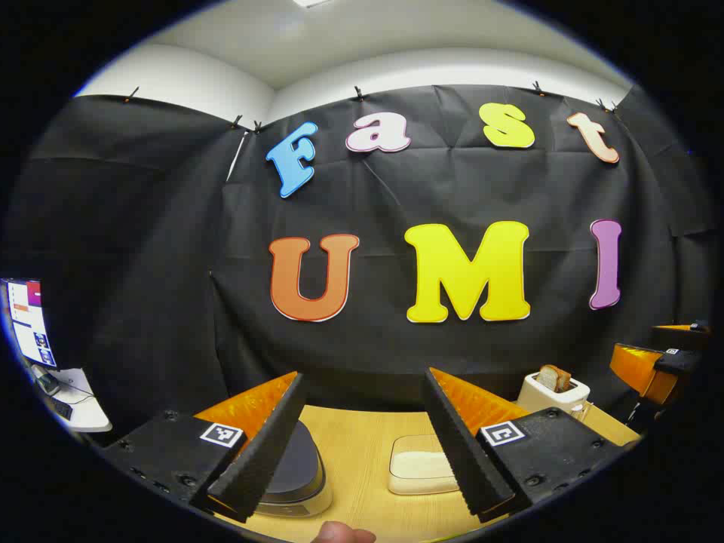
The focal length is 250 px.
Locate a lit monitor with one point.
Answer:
[29,321]

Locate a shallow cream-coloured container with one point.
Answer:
[420,464]

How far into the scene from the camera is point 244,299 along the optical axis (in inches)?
29.58

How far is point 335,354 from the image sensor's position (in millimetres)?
620

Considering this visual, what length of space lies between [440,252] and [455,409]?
496mm

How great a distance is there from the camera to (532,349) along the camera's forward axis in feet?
1.531

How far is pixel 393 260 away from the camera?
1.993 ft

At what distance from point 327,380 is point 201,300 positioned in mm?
575

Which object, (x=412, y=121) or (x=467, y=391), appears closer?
(x=467, y=391)

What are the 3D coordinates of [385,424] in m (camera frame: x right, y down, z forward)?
(0.062, 0.476, 0.525)

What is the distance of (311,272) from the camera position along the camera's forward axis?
69.9 cm

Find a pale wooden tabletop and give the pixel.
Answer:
(358, 460)

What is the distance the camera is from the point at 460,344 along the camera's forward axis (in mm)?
525

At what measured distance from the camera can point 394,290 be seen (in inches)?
23.56

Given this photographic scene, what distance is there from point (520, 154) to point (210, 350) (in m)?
1.302

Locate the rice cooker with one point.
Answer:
(295, 471)

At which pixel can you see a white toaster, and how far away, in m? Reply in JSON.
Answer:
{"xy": [550, 397], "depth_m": 0.303}

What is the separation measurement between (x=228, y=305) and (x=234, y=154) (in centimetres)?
76.6

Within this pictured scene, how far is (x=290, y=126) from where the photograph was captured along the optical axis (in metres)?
0.812

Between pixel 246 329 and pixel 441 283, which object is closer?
pixel 441 283

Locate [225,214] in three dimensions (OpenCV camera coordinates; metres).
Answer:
(-0.554, -0.262, 0.829)

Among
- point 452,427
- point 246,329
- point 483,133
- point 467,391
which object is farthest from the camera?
point 246,329
